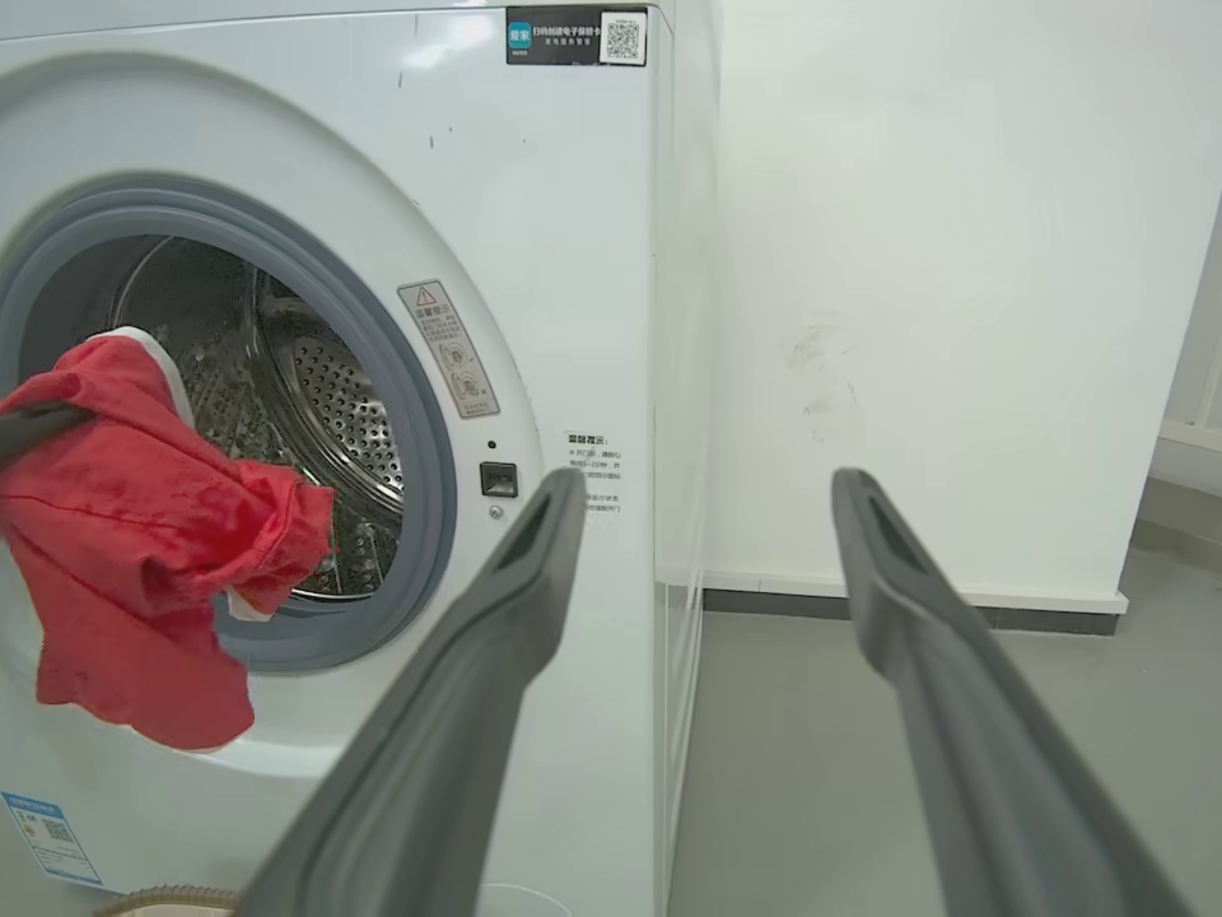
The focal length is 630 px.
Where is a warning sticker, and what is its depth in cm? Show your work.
Location: (428, 301)
Edges: (418, 283), (484, 415)
Size in the image = sqrt((484 - 418)^2 + (415 - 283)^2) = 148 px
Actual size ≈ 8.3 cm
Depth = focal length * actual size / size in the image = 630 * 8.3 / 148 = 35.3 cm
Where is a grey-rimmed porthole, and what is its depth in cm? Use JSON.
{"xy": [162, 256], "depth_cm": 46.8}
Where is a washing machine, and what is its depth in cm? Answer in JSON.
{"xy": [388, 180], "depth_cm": 32.2}
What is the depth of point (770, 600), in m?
1.078
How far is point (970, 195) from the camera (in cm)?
86.5
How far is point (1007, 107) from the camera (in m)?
0.826
